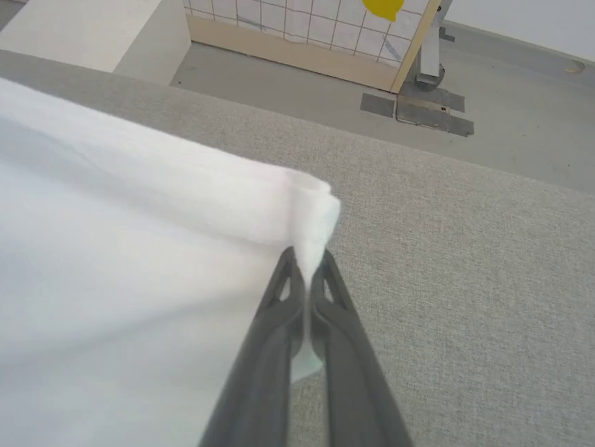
point (454, 303) range from camera: 20cm
farther from camera (point (523, 372) vs point (491, 42)): point (491, 42)
point (300, 144) depth: 25cm
lens-to-point (86, 235) distance: 17cm
estimated depth of point (26, 209): 18cm
point (169, 237) range from camera: 17cm
point (491, 42)–point (300, 144) distance: 83cm
